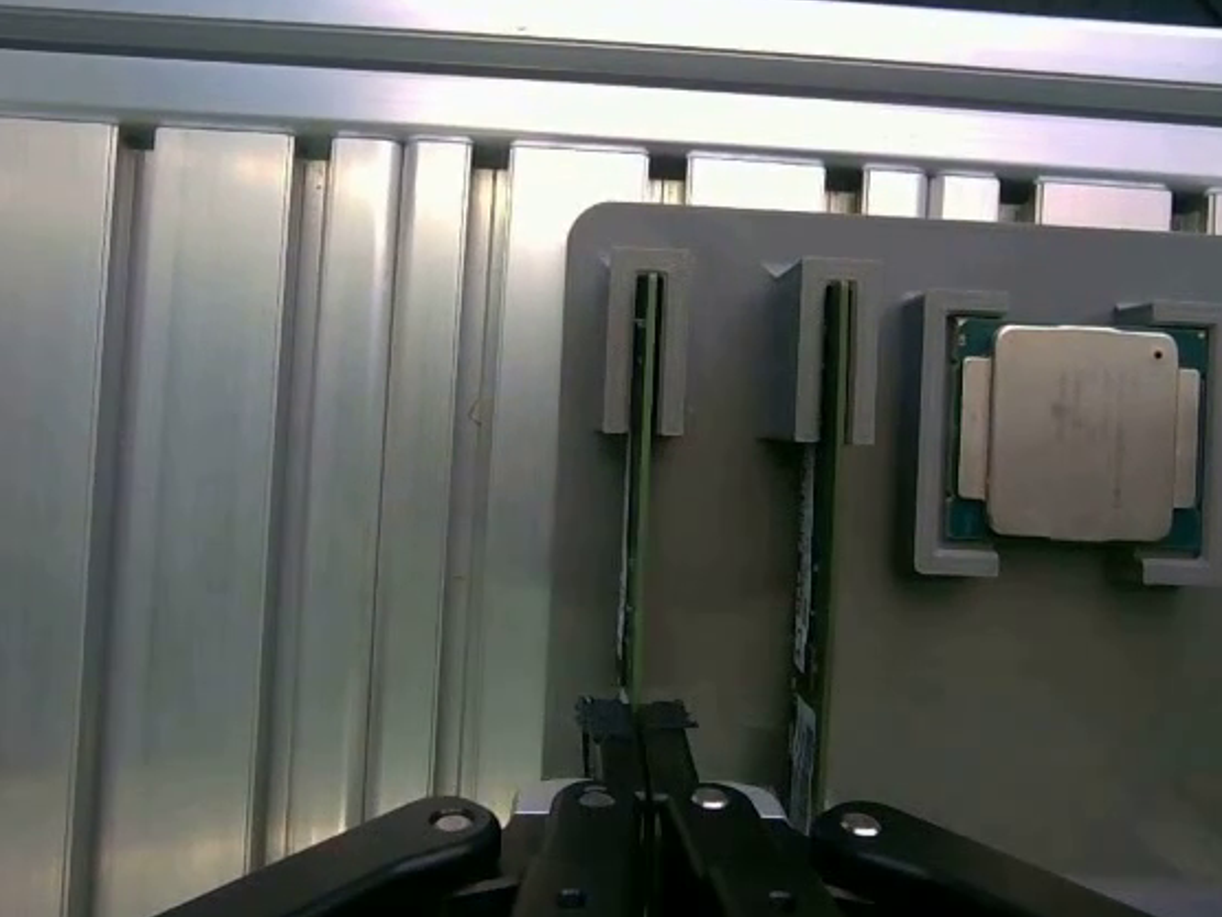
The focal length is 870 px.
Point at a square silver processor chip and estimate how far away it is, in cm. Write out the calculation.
Position in the image: (1084, 412)
Edges: (1079, 540), (1086, 329)
Size in the image = sqrt((1086 - 1079)**2 + (540 - 329)**2) = 211 px
Actual size ~ 4.2 cm
Distance = focal length * actual size / size in the image = 870 * 4.2 / 211 = 17.3 cm
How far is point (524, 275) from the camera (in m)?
0.19
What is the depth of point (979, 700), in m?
0.18
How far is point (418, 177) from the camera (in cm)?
19.4
